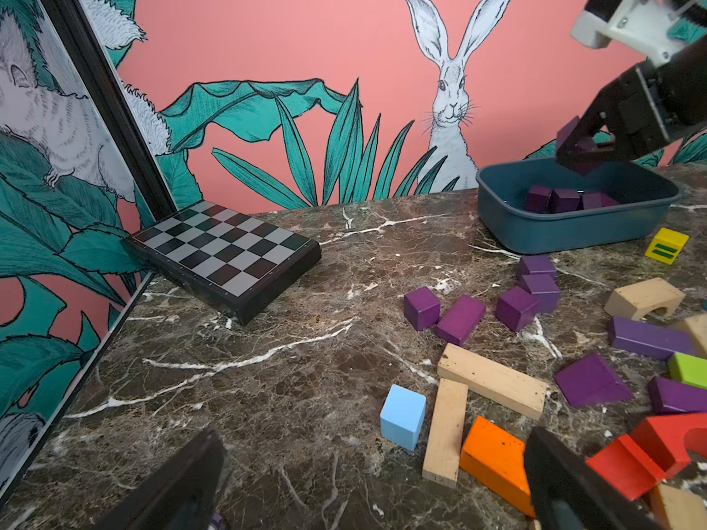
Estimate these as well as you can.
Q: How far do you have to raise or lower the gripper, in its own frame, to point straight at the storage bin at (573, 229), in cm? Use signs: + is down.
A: 4.7
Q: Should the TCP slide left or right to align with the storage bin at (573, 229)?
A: right
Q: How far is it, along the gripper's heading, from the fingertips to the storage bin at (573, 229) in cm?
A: 30.9
